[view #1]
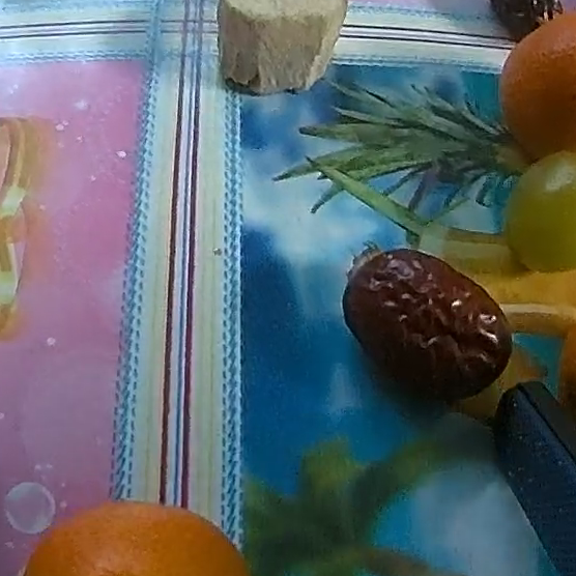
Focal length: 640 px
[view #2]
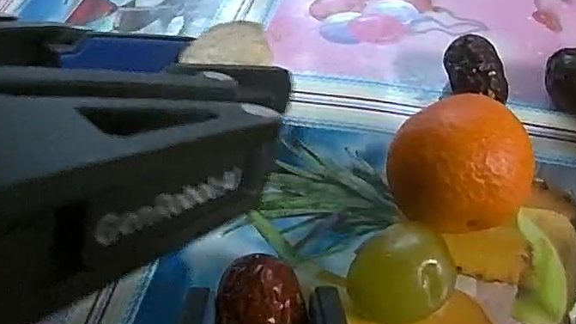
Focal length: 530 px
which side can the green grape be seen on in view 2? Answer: right
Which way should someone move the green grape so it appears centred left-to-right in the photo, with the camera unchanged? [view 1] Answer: left
